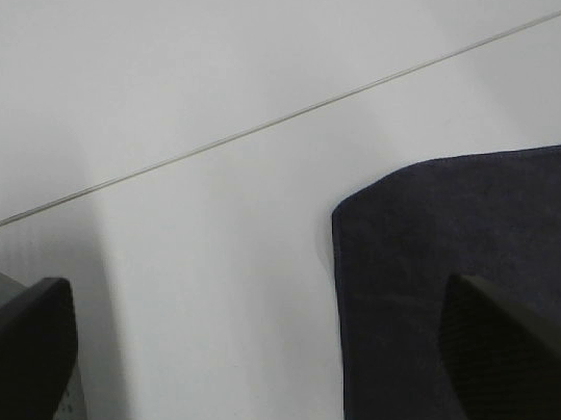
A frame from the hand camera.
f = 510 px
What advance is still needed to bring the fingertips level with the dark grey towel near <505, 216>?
25.1 cm
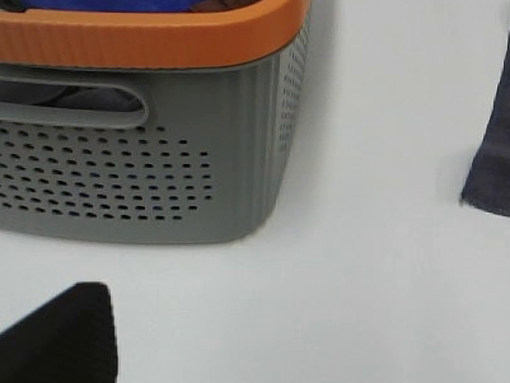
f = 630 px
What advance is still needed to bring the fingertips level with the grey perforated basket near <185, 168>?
23.0 cm
